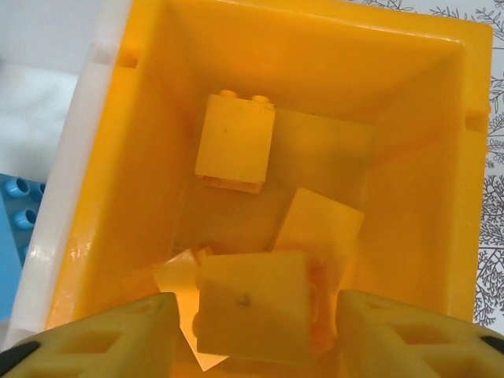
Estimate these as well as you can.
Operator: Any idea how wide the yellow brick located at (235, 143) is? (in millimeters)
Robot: 31
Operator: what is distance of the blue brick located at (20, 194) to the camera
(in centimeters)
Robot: 14.3
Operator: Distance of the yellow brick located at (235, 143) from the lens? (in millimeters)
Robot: 138
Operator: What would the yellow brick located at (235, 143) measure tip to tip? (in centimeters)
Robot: 4.7
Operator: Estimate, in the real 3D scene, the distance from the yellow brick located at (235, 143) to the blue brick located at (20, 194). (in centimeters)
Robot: 10.4
